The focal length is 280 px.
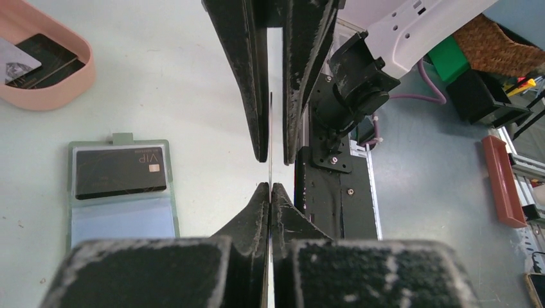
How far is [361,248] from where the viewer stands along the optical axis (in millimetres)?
33

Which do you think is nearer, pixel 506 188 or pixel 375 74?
pixel 375 74

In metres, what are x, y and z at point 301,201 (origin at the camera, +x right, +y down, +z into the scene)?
(0.039, 0.064, 0.386)

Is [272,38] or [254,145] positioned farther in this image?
[272,38]

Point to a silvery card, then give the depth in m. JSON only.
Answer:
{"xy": [16, 59], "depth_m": 0.318}

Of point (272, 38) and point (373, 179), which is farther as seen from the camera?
point (272, 38)

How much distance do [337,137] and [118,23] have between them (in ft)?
1.23

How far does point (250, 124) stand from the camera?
131 mm

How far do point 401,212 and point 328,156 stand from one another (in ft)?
0.51

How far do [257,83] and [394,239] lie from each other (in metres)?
0.39

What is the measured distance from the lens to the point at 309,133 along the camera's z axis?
0.44m

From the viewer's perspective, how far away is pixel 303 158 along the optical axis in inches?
16.46

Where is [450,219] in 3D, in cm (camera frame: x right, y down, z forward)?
(30.9, 11.3, 47.9)

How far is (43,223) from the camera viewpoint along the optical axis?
266mm

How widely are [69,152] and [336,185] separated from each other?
34.3 centimetres

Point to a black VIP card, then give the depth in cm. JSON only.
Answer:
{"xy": [119, 172], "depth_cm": 30.0}

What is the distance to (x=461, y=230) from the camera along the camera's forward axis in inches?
18.81

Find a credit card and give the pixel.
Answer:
(270, 141)

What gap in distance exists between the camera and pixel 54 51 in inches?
13.36

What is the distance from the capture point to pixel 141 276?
31 mm
